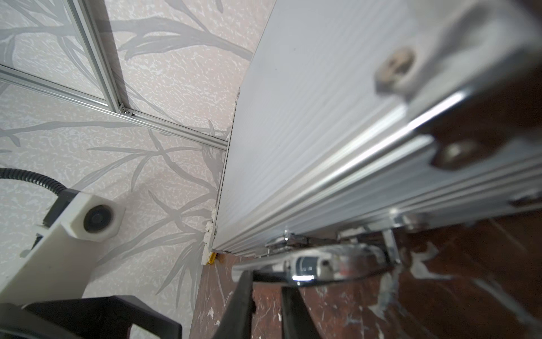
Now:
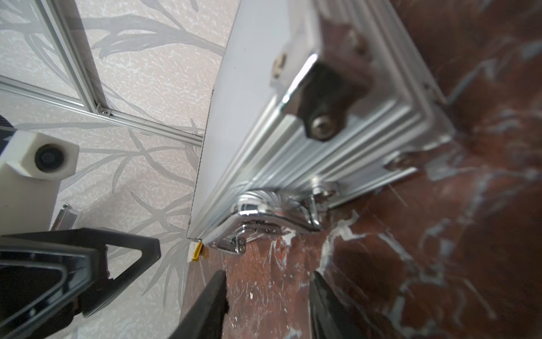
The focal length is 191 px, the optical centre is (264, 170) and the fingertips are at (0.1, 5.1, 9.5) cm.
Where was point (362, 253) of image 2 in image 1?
[447, 300]
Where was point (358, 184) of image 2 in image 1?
[452, 216]
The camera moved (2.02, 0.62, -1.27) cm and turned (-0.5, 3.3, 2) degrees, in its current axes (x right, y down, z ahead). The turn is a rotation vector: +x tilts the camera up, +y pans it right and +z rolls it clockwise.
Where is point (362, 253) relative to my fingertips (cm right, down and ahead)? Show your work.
In image 1: (447, 300)
Lens distortion: small
Corrected for the turn = (447, 300) rotated by (0.5, -3.3, -2) degrees = (430, 285)
Disparity in x = 430 - 362 = 68 px
Pixels from centre = 430 - 264 = 166 px
Depth = (focal length * move right - pixels from centre * move ahead) / disparity = (191 * 2.02 - 166 * (-1.27)) / 68 = (385.82 - (-210.82)) / 68 = 596.64 / 68 = 8.8 cm
Right of the camera ≈ 4.5 cm
Down from the camera ≈ 3.6 cm
Offset = (right, down, depth) - fingertips = (4.5, 3.6, 8.8) - (0.1, 5.1, 9.5) = (4.4, -1.5, -0.7) cm
Between the fingers? maybe
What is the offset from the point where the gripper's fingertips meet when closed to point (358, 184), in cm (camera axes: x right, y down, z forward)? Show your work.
In image 1: (452, 216)
Lens distortion: small
Corrected for the turn = (452, 216) rotated by (0.5, -3.3, -2) degrees = (433, 206)
Disparity in x = 433 - 358 = 75 px
Pixels from centre = 433 - 264 = 169 px
Depth = (focal length * move right - pixels from centre * move ahead) / disparity = (191 * 2.02 - 169 * (-1.27)) / 75 = (385.82 - (-214.63)) / 75 = 600.45 / 75 = 8.0 cm
Right of the camera = (x - centre x) * depth / focal length = (358 - 264) * 8.0 / 191 = 3.9 cm
Down from the camera = (y - centre y) * depth / focal length = (184 - 170) * 8.0 / 191 = 0.6 cm
Offset = (right, down, depth) - fingertips = (3.9, 0.6, 8.0) - (0.1, 5.1, 9.5) = (3.8, -4.5, -1.5) cm
Between the fingers? no
